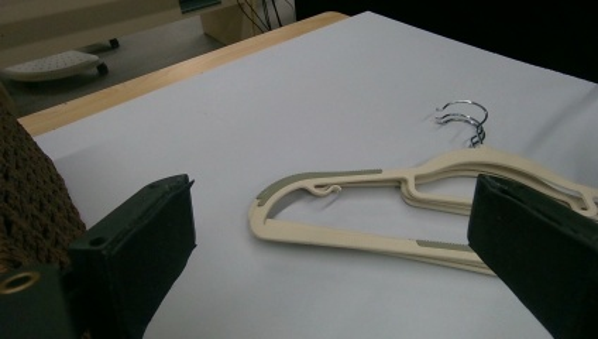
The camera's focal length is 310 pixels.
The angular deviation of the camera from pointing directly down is 44 degrees.
